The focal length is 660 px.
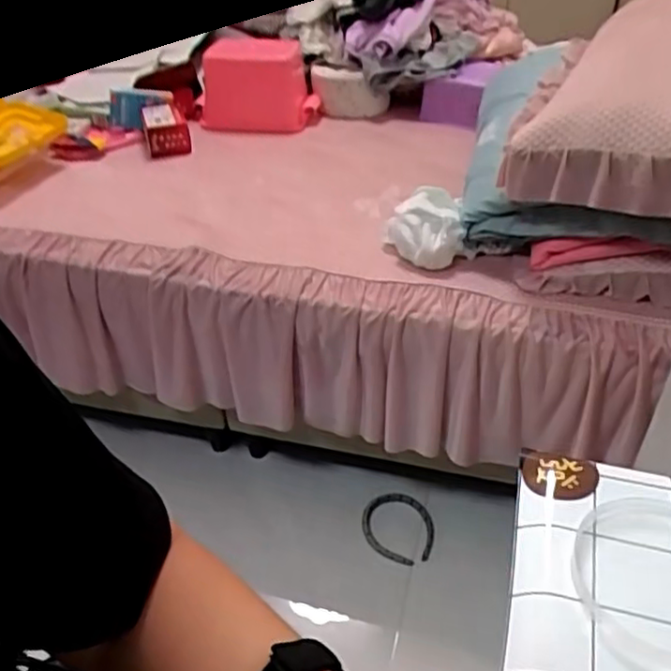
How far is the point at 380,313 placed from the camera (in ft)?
3.387

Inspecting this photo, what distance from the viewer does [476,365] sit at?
1.033 m

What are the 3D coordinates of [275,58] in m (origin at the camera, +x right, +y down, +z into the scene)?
(-0.139, -0.637, 1.524)

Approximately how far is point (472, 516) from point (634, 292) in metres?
0.545

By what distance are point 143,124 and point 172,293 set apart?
1.837 feet

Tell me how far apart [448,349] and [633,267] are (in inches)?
11.99

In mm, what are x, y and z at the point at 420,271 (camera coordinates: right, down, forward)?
(139, -105, 1086)

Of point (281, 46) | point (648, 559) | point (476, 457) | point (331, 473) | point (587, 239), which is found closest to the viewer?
point (648, 559)

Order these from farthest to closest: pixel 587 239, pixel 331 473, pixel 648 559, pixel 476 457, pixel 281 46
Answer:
1. pixel 281 46
2. pixel 331 473
3. pixel 476 457
4. pixel 587 239
5. pixel 648 559

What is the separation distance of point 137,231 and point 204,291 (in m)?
0.339

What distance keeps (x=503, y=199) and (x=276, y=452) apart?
0.742m

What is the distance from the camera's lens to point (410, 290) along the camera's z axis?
1.045m

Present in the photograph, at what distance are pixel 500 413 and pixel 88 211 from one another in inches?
37.77

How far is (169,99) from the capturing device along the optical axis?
150.8 cm

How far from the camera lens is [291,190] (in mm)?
1289

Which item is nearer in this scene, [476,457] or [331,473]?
[476,457]

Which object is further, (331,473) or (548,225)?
(331,473)

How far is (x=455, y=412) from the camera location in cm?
110.8

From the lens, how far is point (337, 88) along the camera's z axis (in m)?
1.542

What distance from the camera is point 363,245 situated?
47.06 inches

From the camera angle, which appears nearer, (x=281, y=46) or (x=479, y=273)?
(x=479, y=273)

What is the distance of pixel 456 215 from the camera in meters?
1.128

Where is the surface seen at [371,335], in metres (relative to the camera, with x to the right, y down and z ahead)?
(0.058, 0.001, 1.058)
